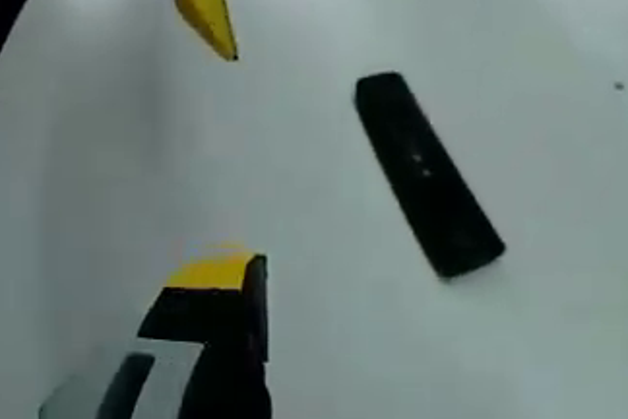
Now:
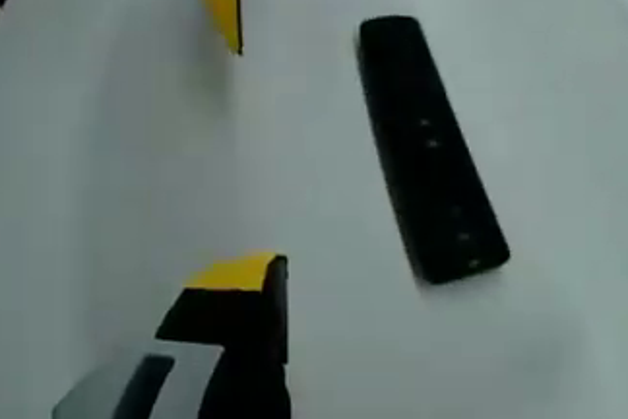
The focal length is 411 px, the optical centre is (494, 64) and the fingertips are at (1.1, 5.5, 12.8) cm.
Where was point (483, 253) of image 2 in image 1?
[480, 247]
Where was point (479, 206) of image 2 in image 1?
[474, 214]
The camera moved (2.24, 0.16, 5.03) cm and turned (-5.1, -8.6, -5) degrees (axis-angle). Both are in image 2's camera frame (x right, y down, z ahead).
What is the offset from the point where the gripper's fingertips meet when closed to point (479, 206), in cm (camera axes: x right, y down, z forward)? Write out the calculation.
Same point in image 1: (474, 214)
Lens distortion: small
Corrected for the turn = (474, 214) rotated by (5.1, 8.6, 5) degrees = (524, 174)
Shift in x = 524 - 479 = 45 px
Pixels from centre = 524 - 494 = 30 px
Depth = (focal length * move right - pixels from centre * move ahead) / shift = (411 * 2.24 - 30 * 5.03) / 45 = (920.64 - 150.9) / 45 = 769.74 / 45 = 17.1 cm
Right of the camera ~ -0.6 cm
Down from the camera ~ 6.2 cm
From the fingertips = (right, down, depth) - fingertips = (-0.6, 6.2, 17.1) - (1.1, 5.5, 12.8) = (-1.7, 0.7, 4.3) cm
Is that point where the fingertips would close? no
